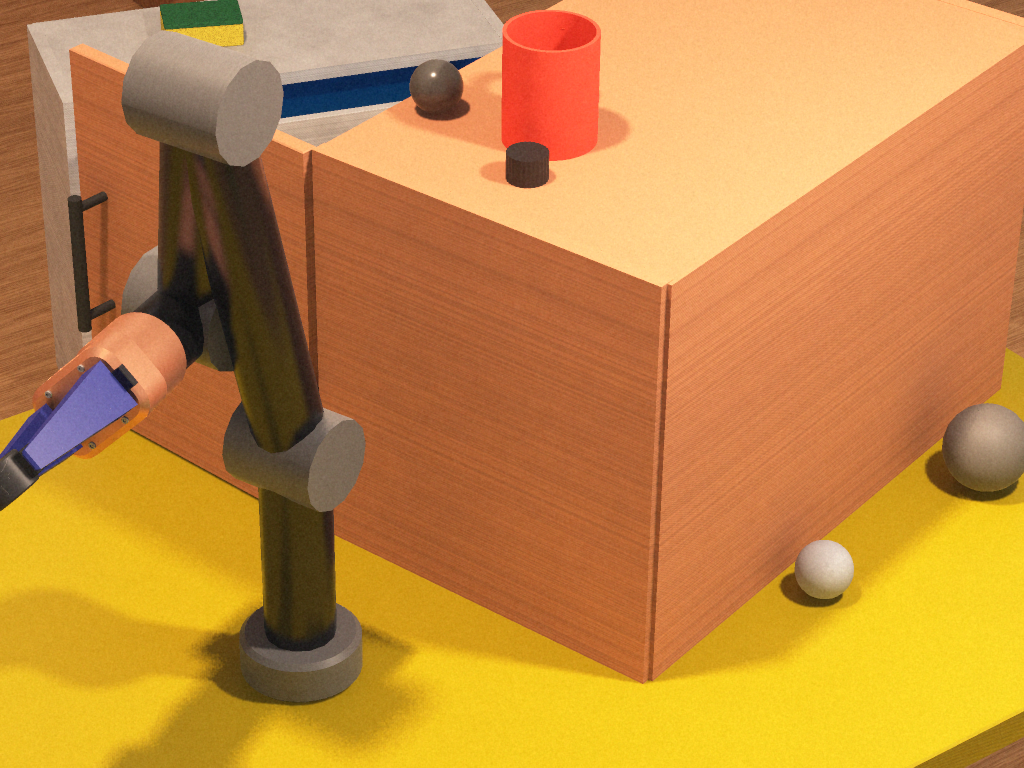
**Find the distance between the mug located at (551, 82) and the camera.**
approximately 200 cm

**Need to know the nearer one: the cap located at (527, 165) or point (121, 50).**
the cap located at (527, 165)

**What distance separates point (231, 266) from the camera?**
approximately 182 cm

**What's the distance to the ball located at (824, 569) from the camera position?**
approximately 212 cm

**How far away does point (607, 415) sit from the point where this was shot?**
approximately 197 cm

**Estimate depth: point (430, 566).**
approximately 216 cm

